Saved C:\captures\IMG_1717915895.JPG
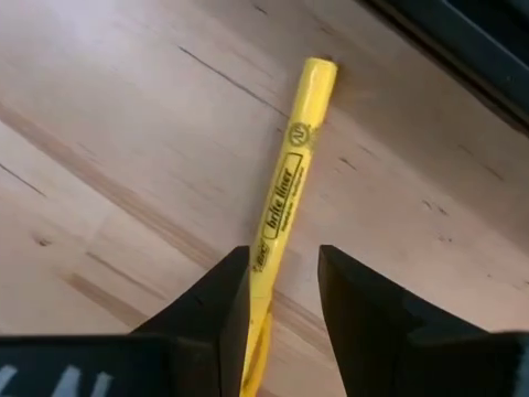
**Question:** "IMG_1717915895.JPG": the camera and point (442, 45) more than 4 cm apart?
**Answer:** Yes

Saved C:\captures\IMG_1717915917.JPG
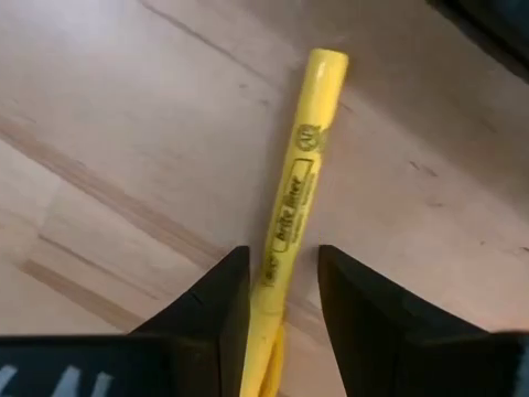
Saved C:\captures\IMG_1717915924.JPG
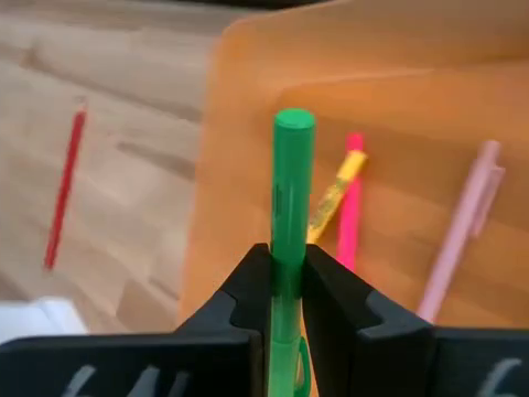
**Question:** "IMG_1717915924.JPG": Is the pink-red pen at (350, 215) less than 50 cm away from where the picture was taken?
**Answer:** Yes

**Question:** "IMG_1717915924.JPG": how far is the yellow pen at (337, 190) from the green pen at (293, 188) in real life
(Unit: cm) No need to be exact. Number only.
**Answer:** 14

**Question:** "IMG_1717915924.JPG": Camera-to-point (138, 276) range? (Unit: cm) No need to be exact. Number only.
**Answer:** 30

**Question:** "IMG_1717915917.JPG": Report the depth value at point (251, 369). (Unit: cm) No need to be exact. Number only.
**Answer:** 12

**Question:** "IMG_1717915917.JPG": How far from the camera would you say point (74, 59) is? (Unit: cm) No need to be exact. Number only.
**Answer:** 10

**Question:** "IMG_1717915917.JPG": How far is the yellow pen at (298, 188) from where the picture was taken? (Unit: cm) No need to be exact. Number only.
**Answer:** 10

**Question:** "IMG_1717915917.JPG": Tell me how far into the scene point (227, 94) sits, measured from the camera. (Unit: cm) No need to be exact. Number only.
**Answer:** 10

